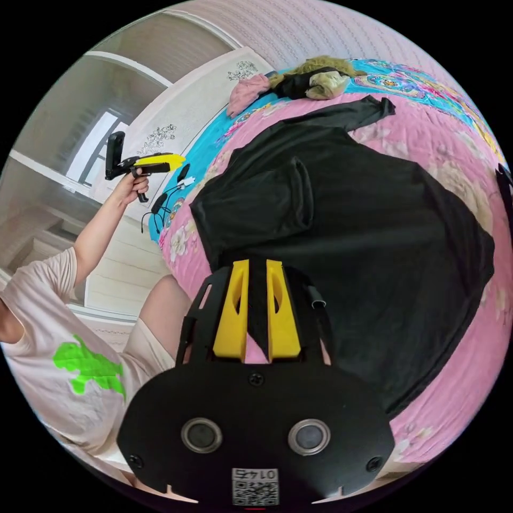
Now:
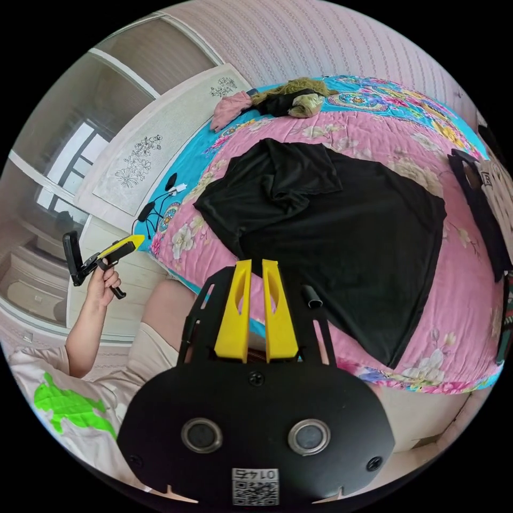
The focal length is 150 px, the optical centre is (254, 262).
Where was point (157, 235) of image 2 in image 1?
[163, 231]
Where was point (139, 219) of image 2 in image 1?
[152, 211]
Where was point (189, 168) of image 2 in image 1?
[200, 159]
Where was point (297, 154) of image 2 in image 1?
[306, 144]
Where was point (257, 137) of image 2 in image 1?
[267, 123]
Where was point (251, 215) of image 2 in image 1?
[235, 229]
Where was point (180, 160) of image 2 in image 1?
[195, 149]
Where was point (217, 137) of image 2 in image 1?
[232, 124]
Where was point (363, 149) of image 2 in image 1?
[396, 141]
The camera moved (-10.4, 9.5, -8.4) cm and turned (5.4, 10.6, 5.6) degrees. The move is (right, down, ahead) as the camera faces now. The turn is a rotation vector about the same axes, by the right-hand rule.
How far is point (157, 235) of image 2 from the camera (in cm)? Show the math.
In image 1: (163, 231)
Lens distortion: too large to triangulate
Depth ≈ 71.5 cm
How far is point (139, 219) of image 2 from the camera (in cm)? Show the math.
In image 1: (152, 211)
Lens distortion: too large to triangulate
Depth ≈ 86.2 cm
